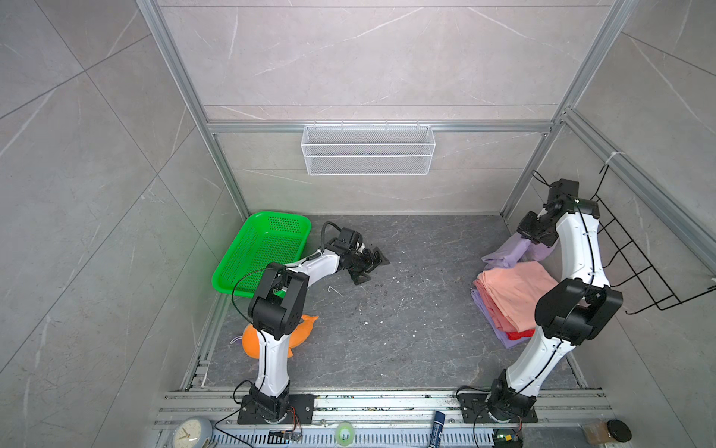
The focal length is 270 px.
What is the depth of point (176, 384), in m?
0.832
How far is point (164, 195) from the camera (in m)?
0.771
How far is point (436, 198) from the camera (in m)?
1.202
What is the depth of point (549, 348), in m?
0.559
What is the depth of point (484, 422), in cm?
72.7
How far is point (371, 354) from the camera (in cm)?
84.8
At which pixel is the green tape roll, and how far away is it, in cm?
(342, 426), 72.3 cm
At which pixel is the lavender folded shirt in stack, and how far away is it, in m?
(508, 344), 0.858 m
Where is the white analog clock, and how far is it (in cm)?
(197, 432), 68.2 cm
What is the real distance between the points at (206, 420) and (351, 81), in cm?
104.1
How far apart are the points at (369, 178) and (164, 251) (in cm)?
74.0
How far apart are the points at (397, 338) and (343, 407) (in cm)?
25.2
